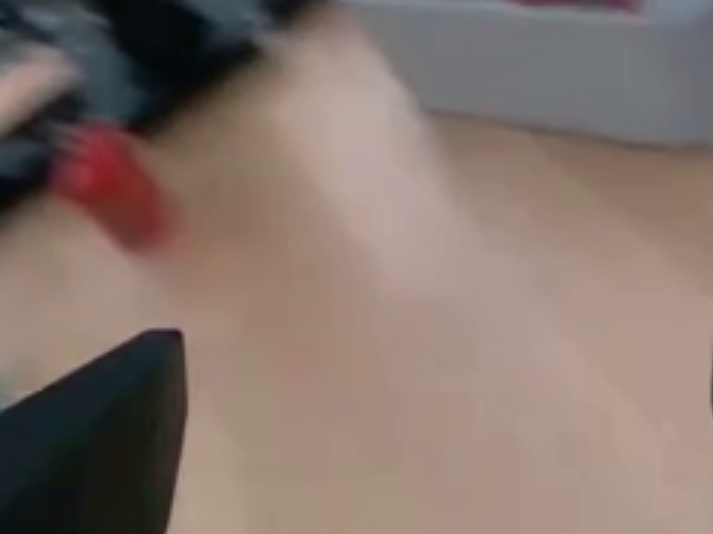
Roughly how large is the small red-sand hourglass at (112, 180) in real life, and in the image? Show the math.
Physical size ≈ 7.2 cm
Endpoints: (63, 139), (168, 227)
Apparent size = √((168 − 63)² + (227 − 139)²) = 137 px
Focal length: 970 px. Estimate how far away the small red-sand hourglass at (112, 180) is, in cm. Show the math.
Depth = focal length × physical size ÷ apparent size = 970 × 7.2 ÷ 137 = 51.0 cm
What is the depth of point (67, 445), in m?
0.076
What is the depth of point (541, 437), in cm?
35.3
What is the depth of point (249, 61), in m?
0.600
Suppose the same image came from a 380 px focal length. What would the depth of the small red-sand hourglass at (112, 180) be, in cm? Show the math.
Depth = focal length × physical size ÷ apparent size = 380 × 7.2 ÷ 137 = 20.0 cm
